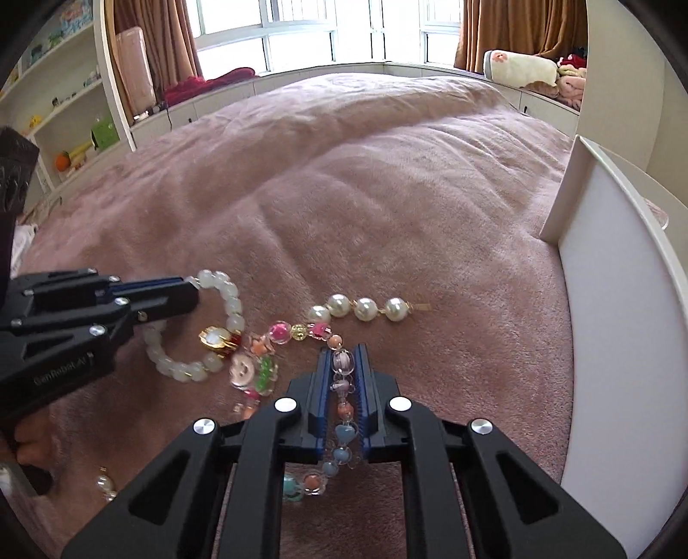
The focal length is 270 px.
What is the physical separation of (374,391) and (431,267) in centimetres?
8.7

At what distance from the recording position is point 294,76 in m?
1.186

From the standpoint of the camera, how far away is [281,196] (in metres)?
0.194

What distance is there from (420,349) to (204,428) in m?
0.100

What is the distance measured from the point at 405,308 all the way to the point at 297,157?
0.639 feet

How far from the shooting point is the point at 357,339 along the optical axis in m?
0.128

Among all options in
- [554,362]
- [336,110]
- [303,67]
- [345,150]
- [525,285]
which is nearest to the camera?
[554,362]

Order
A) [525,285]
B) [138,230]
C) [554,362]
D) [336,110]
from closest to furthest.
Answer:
[554,362] → [525,285] → [138,230] → [336,110]

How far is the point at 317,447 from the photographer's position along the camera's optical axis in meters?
0.066

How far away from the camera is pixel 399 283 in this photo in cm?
14.3

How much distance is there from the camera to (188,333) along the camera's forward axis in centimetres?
12.9

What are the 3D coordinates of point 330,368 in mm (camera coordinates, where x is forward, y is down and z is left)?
(103, 33, 5)

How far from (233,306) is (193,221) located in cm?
10.3

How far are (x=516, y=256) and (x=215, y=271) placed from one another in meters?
0.202

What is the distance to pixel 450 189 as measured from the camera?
0.619 feet

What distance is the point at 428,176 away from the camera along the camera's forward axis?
7.78 inches

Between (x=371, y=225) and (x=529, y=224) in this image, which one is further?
(x=529, y=224)

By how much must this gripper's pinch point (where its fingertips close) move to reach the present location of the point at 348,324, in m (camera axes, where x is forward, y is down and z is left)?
(0.003, -0.017, -0.001)

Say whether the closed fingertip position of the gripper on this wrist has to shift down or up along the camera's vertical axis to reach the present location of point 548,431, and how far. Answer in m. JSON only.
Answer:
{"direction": "down", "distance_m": 0.039}

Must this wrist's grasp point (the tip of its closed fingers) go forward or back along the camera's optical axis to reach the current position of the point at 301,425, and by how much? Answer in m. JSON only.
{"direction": "back", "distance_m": 0.056}

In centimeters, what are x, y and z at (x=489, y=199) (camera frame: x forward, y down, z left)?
(19.0, -7.3, -12.3)

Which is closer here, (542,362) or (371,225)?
(542,362)

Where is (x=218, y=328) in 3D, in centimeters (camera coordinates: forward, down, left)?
(13.1, 2.3, 6.8)

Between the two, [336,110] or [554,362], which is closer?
[554,362]

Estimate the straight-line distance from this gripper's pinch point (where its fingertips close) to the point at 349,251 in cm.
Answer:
6.2

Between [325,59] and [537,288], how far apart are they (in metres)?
2.616

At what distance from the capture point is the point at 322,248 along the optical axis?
156 mm
